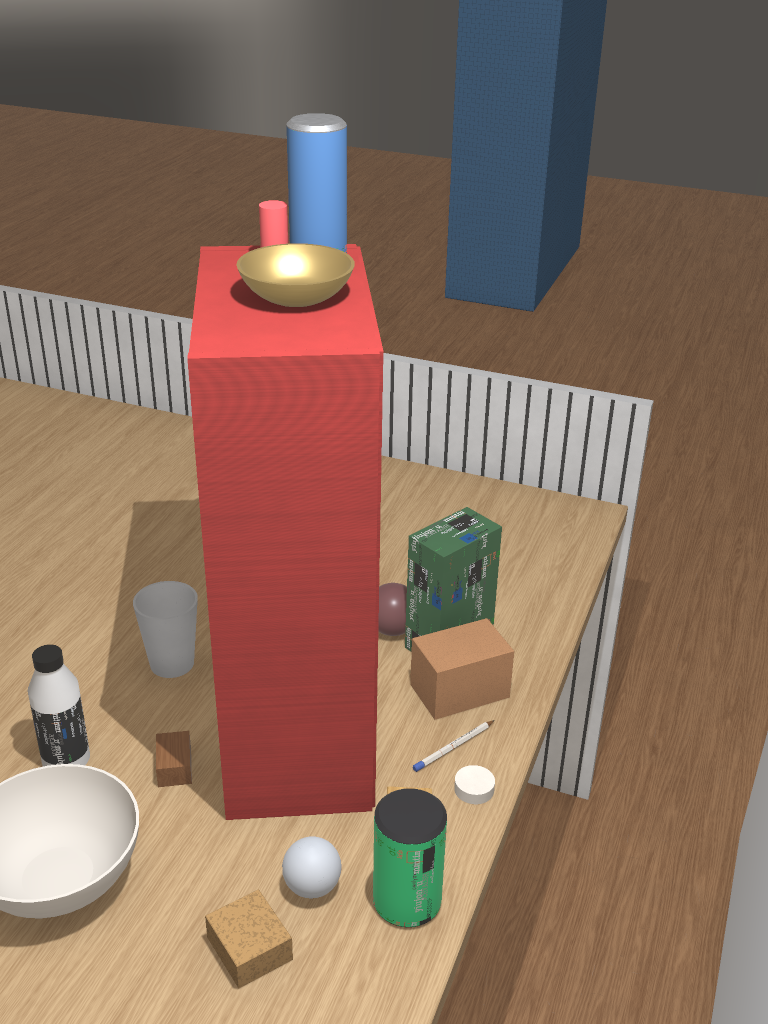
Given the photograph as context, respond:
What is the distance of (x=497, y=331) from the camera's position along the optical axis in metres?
3.776

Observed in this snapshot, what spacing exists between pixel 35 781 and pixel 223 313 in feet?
1.697

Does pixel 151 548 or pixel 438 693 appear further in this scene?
pixel 151 548

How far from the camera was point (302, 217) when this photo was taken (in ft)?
3.374

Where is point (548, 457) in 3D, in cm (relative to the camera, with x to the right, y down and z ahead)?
(24.7, -8.2, 171.5)

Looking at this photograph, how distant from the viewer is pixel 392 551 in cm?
159.6

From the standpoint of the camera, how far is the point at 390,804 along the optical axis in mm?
1039

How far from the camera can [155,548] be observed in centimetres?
159.3

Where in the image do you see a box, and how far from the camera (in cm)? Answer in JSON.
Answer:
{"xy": [452, 573], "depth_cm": 131.7}

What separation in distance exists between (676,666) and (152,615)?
1332mm

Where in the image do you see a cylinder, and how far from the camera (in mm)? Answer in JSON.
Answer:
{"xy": [273, 223], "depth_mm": 1044}

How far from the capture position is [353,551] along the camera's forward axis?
1013 millimetres

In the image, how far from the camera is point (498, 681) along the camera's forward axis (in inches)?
52.01

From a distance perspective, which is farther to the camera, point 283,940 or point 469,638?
point 469,638

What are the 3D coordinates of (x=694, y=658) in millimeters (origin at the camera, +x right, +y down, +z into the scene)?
(646, 305, 2374)

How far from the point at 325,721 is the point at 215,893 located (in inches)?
7.66

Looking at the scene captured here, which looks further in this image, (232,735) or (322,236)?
(232,735)

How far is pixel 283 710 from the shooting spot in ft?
3.627

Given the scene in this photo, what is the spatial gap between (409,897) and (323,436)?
43.3 centimetres
